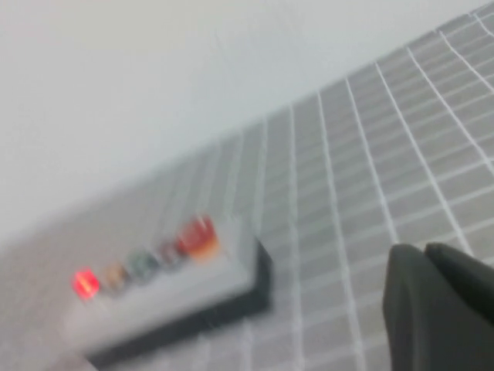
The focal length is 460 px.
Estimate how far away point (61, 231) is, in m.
0.883
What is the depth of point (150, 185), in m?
0.828
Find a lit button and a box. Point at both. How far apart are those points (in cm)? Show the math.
Lit button: pixel (86, 284), depth: about 45.1 cm
Box: pixel (178, 302), depth: about 40.4 cm
Difference across the image: about 9.5 cm
Depth difference = 45.1 - 40.4 = 4.7 cm
Total distance = sqrt(difference across the image^2 + depth difference^2) = sqrt(9.5^2 + 4.7^2) = 10.6 cm
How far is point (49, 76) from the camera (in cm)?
77.1
